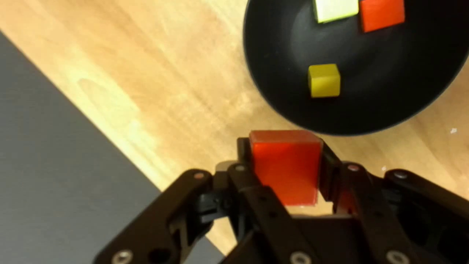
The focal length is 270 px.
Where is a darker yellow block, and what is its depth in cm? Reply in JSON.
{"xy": [324, 81], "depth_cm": 26.6}
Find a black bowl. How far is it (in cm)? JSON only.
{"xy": [279, 73], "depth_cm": 27.4}
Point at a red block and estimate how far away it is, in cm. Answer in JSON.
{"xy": [381, 14], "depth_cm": 24.1}
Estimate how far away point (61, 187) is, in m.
0.44
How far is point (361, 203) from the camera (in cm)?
9.3
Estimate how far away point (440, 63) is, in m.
0.22
